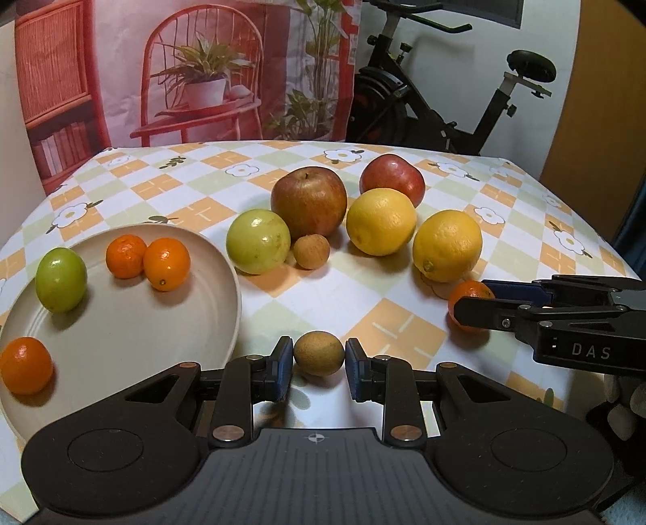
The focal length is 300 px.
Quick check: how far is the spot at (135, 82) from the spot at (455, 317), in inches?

Straight line: 33.6 inches.

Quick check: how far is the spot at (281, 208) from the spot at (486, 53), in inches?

Straight line: 57.6 inches.

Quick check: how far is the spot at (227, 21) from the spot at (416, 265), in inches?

Straight line: 35.4 inches.

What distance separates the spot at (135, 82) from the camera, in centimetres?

It's 56.2 centimetres away.

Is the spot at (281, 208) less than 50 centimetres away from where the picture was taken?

yes

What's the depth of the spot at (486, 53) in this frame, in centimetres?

It's 96.0 centimetres away.

